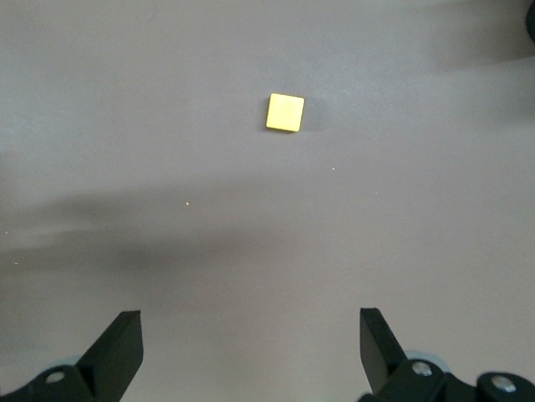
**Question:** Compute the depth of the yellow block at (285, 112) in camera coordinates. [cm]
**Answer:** Roughly 53.9 cm.

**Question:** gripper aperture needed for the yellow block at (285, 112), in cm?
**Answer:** 5.1 cm, roughly.

